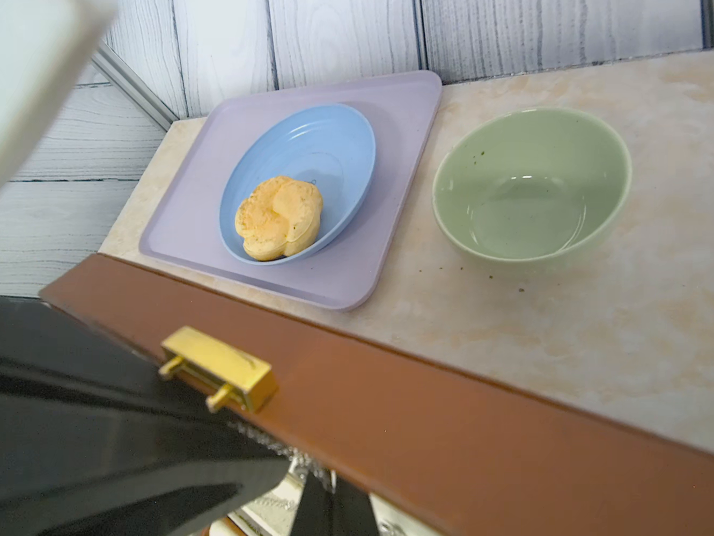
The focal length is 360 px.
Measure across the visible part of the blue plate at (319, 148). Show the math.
Physical size ≈ 19.4 cm
Opposite edges: (231, 253), (366, 118)
Size in pixels = sqrt((366 - 231)^2 + (253 - 118)^2) = 191 px
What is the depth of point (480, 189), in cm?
28.6
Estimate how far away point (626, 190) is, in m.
0.207
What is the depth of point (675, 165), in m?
0.251
